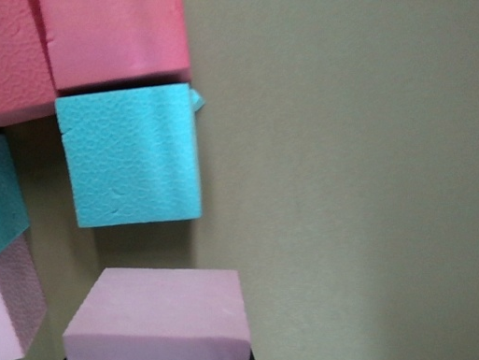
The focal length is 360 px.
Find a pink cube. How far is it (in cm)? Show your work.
Position in the image: (102, 41)
Edge pixels: (47, 45), (186, 36)
Apparent size = √((186 − 47)² + (45 − 36)²) = 139 px
True size ≈ 5.8 cm
Depth = focal length × true size / apparent size = 360 × 5.8 / 139 = 15.0 cm
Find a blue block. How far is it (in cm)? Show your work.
Position in the image: (129, 139)
Edge pixels: (123, 89), (137, 221)
Apparent size = √((137 − 123)² + (221 − 89)²) = 133 px
True size ≈ 5.8 cm
Depth = focal length × true size / apparent size = 360 × 5.8 / 133 = 15.7 cm
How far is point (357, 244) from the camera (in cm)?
22.8
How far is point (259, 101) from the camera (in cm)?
20.8
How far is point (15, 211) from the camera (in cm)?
21.2
